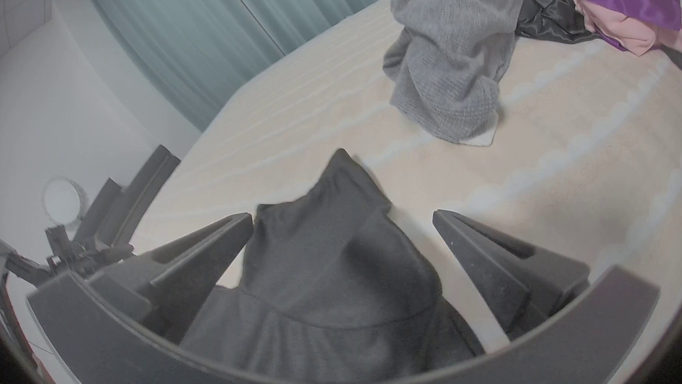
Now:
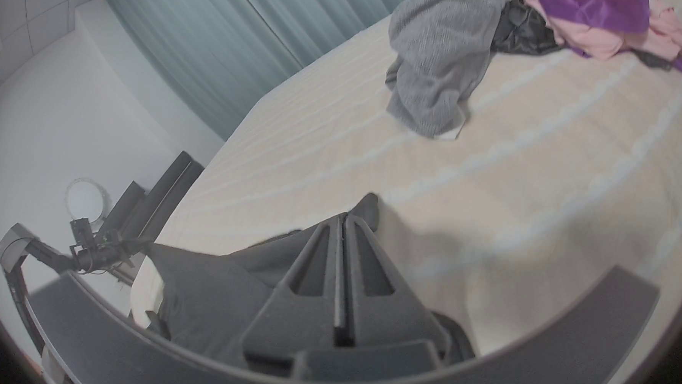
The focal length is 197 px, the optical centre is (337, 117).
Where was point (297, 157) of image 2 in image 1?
[273, 160]
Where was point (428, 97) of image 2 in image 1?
[460, 85]
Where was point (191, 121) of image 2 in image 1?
[170, 114]
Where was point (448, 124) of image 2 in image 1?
[482, 124]
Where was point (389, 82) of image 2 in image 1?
[387, 67]
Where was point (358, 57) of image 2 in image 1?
[347, 42]
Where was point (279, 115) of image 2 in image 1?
[257, 106]
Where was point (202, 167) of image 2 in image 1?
[177, 162]
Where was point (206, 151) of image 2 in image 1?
[183, 146]
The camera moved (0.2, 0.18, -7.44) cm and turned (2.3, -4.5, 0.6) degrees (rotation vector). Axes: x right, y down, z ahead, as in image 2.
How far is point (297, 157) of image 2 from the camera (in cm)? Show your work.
In image 1: (273, 160)
Lens distortion: small
Corrected for the turn = (273, 160) rotated by (-2.3, 4.5, -0.6) degrees = (290, 168)
Disparity in y = 168 - 157 = 11 px
Pixels from centre = 168 - 117 = 51 px
Depth = (focal length * move down - pixels from centre * move ahead) / disparity = (197 * 0.18 - 51 * (-7.44)) / 11 = (35.46 - (-379.44)) / 11 = 414.9 / 11 = 37.7 cm
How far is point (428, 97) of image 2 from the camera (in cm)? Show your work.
In image 1: (460, 85)
Lens distortion: too large to triangulate
Estimated depth ≈ 19.3 cm
